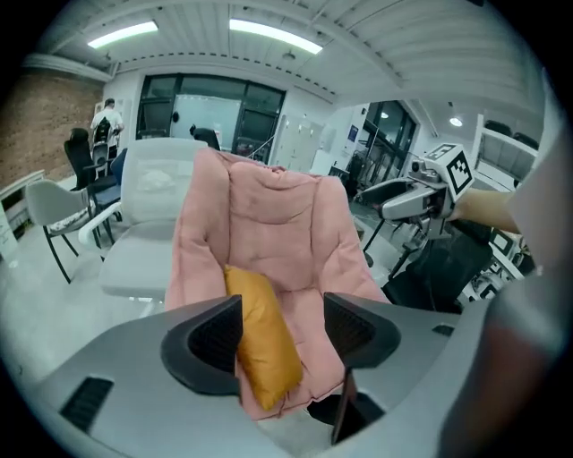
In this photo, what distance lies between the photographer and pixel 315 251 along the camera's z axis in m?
0.494

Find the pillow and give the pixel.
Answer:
(264, 344)

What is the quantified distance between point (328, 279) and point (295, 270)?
12.1 centimetres

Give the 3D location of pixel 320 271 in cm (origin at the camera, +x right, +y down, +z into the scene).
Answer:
(14.1, 16.2, 48.4)

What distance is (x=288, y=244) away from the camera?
48.8cm

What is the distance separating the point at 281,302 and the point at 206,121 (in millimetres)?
3667

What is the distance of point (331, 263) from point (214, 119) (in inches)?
142.49

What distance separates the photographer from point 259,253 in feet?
1.509

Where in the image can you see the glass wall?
[208, 114]

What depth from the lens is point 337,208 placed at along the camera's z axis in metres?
0.477

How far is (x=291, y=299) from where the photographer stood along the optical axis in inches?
18.22

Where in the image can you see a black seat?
(430, 267)

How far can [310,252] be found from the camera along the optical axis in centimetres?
50.4

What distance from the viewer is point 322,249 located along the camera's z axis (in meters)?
0.476

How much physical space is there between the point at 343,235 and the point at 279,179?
11.81 inches

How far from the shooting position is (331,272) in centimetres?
44.2

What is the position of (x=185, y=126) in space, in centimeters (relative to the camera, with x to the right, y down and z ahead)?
(-213.6, -226.7, 216.4)

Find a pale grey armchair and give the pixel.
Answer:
(152, 205)
